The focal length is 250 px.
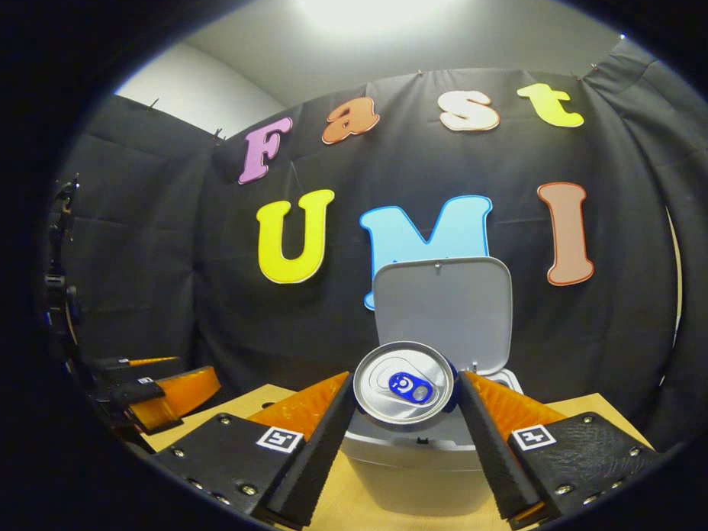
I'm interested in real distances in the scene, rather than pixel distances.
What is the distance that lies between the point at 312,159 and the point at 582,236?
2.853ft

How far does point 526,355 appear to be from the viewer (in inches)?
17.78

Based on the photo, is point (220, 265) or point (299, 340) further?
point (220, 265)

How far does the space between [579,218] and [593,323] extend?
320mm

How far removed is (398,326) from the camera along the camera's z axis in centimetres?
34.0

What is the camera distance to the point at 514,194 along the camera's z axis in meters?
0.479

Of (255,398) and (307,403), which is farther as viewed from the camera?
(255,398)

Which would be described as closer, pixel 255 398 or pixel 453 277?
pixel 453 277

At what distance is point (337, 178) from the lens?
0.710 meters

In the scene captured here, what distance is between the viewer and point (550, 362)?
0.420 m

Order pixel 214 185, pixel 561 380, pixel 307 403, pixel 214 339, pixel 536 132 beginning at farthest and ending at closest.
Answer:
pixel 214 185 > pixel 214 339 > pixel 536 132 > pixel 561 380 > pixel 307 403

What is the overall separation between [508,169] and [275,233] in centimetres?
73.1

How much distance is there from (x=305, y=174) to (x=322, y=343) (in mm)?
618

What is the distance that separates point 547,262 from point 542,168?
29.6 cm

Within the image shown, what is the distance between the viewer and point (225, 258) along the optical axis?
87.2cm

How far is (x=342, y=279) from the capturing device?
26.05 inches

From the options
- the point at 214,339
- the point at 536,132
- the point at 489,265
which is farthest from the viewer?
the point at 214,339

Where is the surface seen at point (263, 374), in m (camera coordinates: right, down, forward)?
(-0.355, 0.440, 0.773)

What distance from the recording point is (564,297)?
41.8 cm

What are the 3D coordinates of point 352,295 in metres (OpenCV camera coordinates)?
(-0.004, 0.091, 0.646)

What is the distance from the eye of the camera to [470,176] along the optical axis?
535 millimetres

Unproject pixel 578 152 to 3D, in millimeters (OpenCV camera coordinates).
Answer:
(608, -386, 392)

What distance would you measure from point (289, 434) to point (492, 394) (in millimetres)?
100
